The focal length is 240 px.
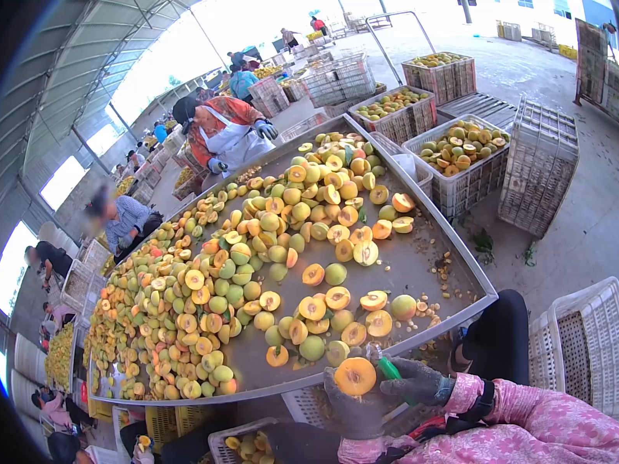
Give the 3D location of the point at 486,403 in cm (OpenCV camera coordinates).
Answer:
(25.7, 26.0, 21.0)

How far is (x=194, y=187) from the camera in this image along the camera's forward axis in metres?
2.068

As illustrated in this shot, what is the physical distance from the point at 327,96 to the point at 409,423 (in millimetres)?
1939

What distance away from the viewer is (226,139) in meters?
1.386

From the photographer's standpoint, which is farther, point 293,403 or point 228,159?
point 228,159

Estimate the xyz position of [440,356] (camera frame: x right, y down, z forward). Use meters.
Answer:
(0.466, 0.456, 0.680)

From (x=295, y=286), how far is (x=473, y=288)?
0.495 metres

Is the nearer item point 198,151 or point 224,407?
point 224,407

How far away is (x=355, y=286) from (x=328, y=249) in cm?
19.5

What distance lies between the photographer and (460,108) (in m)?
1.276

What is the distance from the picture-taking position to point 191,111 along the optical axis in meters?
1.082

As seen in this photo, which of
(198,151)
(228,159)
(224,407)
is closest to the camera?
(224,407)

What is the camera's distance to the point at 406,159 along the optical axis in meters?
0.935

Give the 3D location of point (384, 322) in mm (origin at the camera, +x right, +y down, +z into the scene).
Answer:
(165, 201, 483)

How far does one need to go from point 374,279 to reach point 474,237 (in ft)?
2.153

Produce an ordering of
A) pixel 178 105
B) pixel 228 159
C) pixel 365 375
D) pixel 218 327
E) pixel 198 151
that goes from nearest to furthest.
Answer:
pixel 365 375
pixel 218 327
pixel 178 105
pixel 198 151
pixel 228 159

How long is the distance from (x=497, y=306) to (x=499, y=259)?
0.569 meters

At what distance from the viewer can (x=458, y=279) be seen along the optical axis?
18.98 inches

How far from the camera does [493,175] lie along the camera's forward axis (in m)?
0.895

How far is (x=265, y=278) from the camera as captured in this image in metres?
0.761

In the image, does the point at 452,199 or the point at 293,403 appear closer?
the point at 293,403

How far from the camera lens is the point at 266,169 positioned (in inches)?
47.86

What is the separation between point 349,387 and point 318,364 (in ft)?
0.683
